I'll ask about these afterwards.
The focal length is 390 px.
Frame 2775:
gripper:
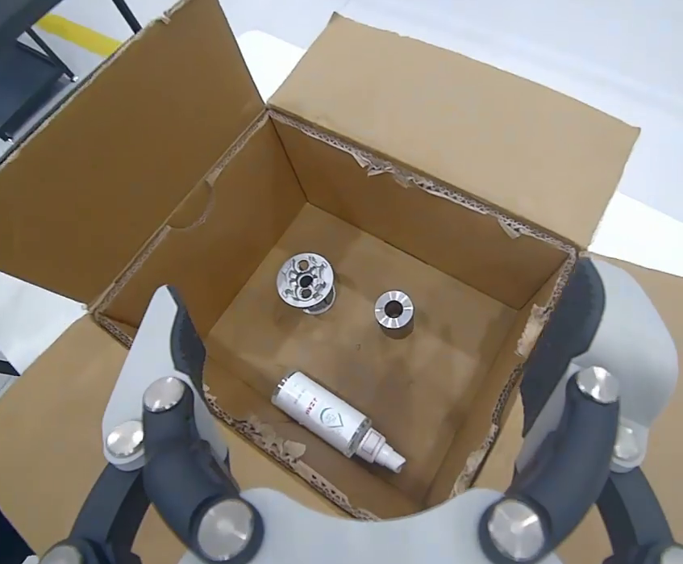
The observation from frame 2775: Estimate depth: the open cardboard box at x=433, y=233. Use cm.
Approximately 37.2 centimeters.
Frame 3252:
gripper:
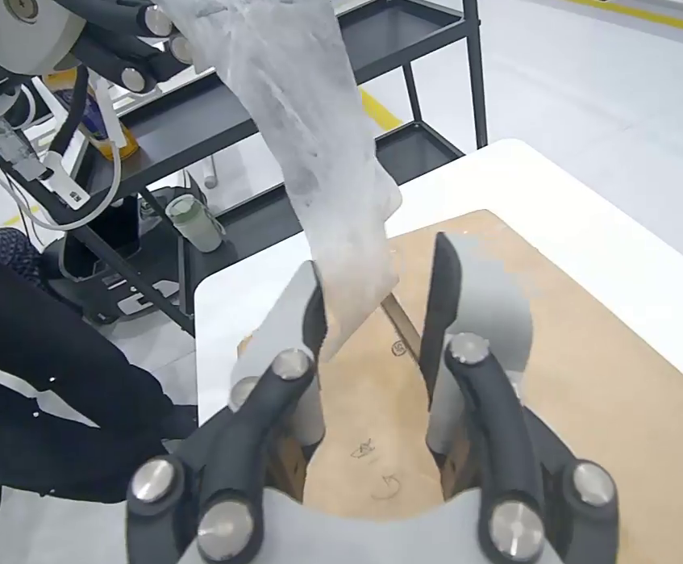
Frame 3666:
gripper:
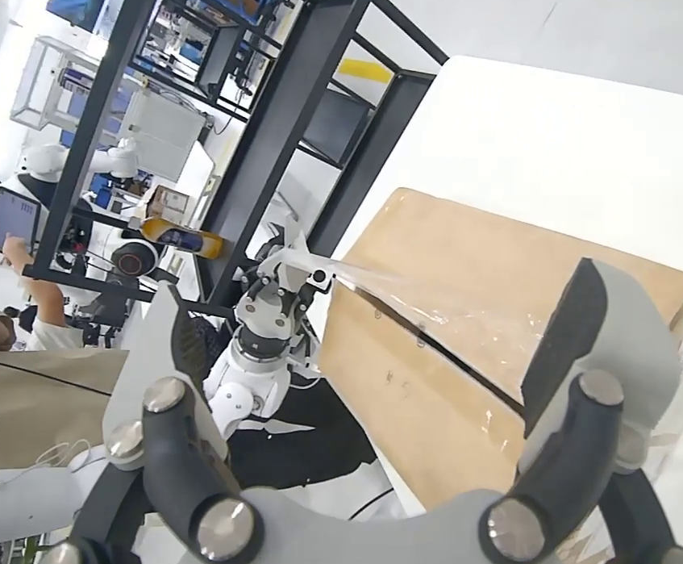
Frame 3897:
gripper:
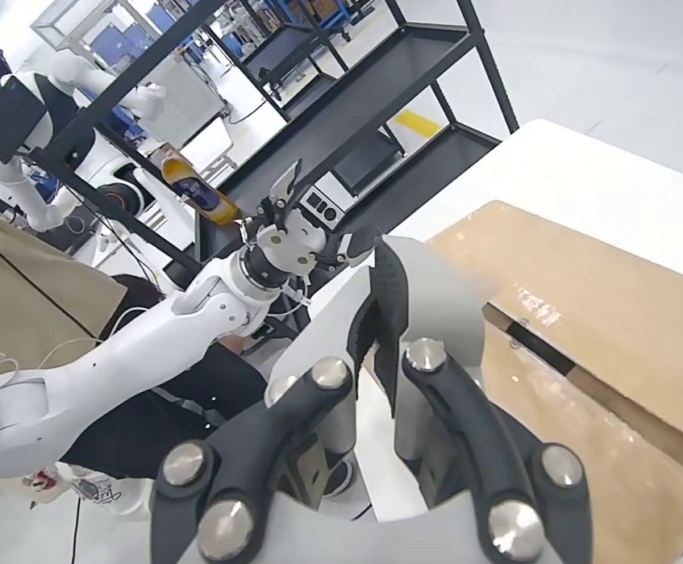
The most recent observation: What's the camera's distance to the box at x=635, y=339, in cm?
Approximately 25.0 centimeters.
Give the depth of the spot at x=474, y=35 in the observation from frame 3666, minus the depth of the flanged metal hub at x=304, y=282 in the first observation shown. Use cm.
98.3 centimeters.
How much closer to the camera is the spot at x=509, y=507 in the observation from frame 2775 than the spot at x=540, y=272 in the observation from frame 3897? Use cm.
26.5 centimeters.
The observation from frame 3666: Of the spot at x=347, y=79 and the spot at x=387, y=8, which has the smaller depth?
The spot at x=387, y=8.
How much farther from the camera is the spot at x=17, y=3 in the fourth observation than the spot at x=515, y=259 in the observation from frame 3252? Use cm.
366.0 centimeters.
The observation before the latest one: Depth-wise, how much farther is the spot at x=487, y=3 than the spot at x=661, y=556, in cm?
Approximately 130.8 centimeters.
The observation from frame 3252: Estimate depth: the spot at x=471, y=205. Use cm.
Approximately 55.5 centimeters.
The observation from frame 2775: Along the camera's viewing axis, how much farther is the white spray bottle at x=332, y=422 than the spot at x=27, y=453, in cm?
Approximately 9.5 centimeters.
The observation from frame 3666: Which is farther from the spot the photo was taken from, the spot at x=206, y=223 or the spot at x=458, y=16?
The spot at x=458, y=16.
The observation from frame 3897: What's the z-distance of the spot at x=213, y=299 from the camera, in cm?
Approximately 51.5 centimeters.
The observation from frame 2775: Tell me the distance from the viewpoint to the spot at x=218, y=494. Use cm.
Approximately 7.0 centimeters.
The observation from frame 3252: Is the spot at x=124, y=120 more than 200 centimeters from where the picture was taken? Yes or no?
No.
